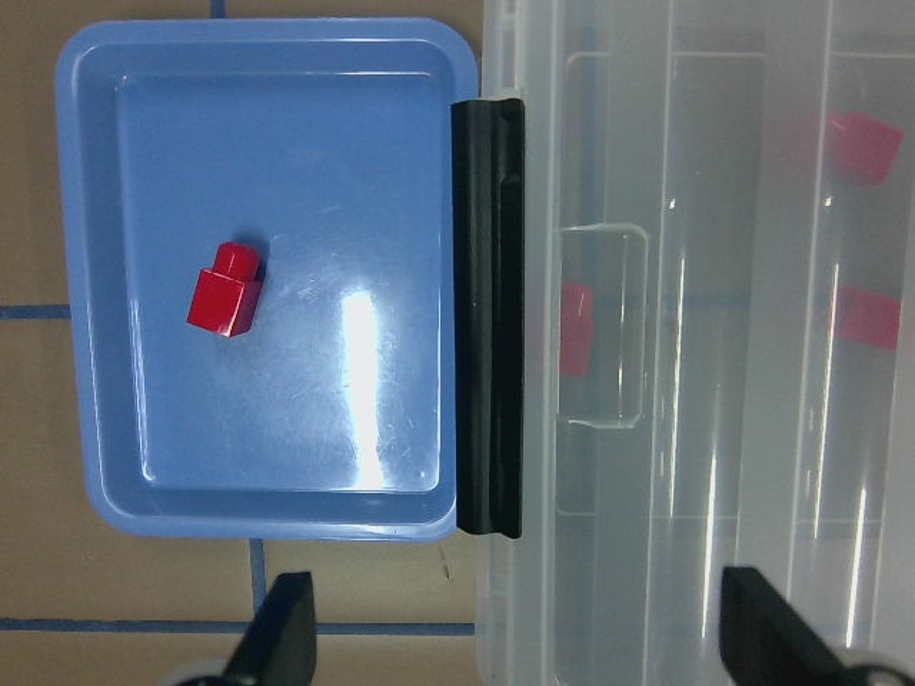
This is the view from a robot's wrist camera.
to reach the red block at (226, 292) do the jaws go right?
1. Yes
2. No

2

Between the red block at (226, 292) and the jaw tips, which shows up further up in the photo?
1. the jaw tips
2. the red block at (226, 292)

2

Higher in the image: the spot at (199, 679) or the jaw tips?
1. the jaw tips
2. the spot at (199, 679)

1

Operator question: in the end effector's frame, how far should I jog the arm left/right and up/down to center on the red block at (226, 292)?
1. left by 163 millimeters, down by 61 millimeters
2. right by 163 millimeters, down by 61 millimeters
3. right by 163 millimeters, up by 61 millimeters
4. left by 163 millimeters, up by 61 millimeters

4

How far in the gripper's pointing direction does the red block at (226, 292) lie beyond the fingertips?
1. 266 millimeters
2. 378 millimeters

1

